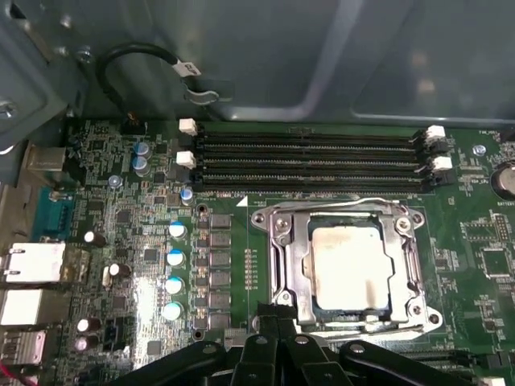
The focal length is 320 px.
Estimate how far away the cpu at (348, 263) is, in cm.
16.9
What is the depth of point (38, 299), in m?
0.136
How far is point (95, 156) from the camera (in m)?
0.189
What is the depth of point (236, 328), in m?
0.165
